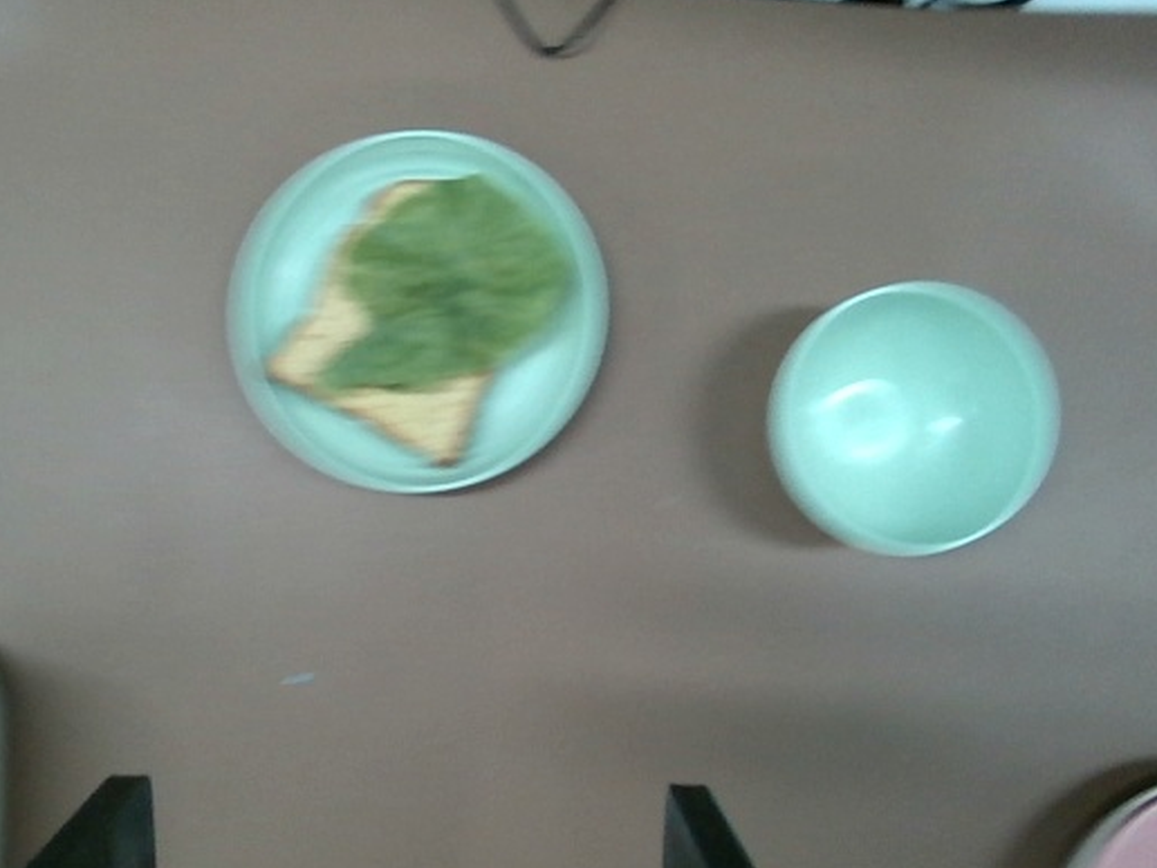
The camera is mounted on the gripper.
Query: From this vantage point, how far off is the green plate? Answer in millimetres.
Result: 485 millimeters
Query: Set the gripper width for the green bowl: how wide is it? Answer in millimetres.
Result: 145 millimeters
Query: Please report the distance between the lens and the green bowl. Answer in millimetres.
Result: 472 millimeters
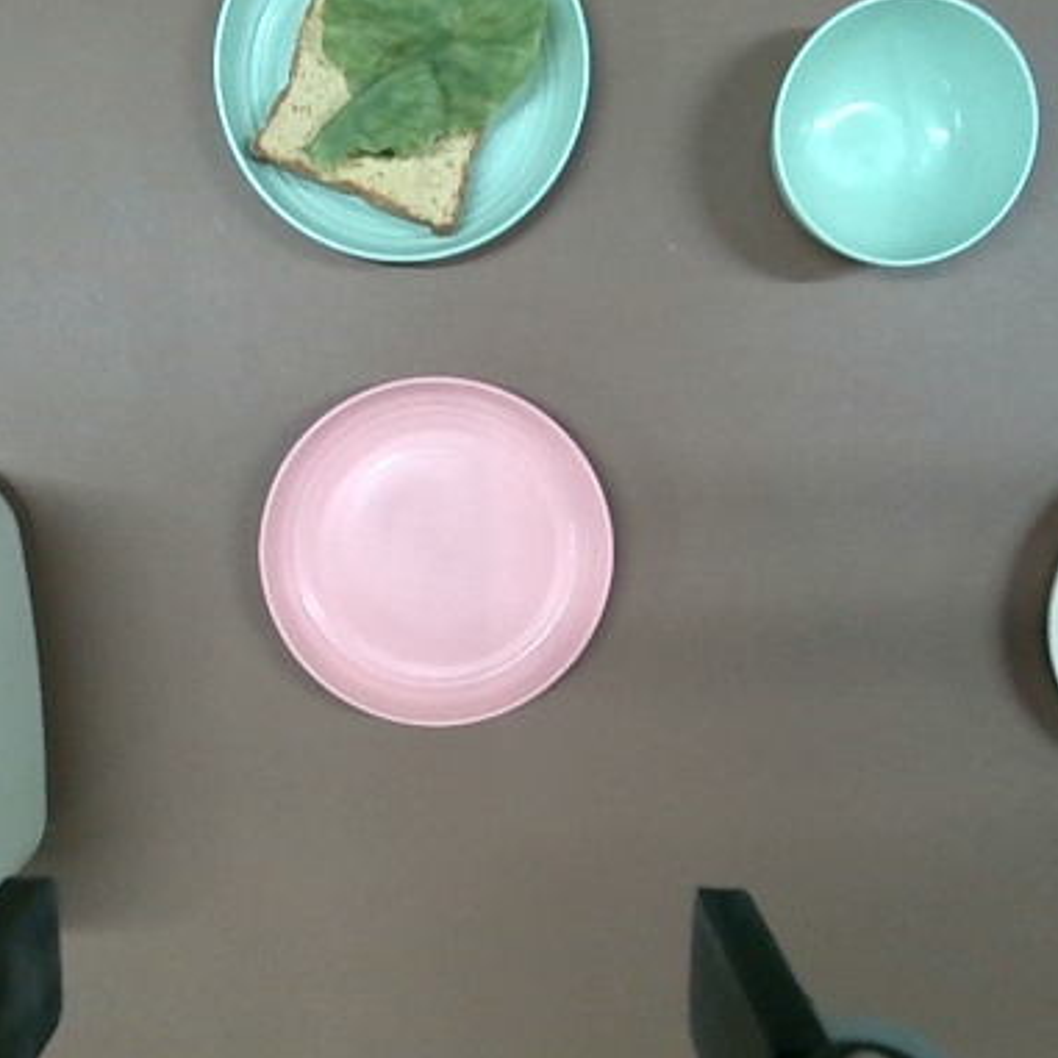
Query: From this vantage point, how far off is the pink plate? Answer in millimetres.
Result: 626 millimeters
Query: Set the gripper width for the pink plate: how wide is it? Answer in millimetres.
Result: 203 millimeters
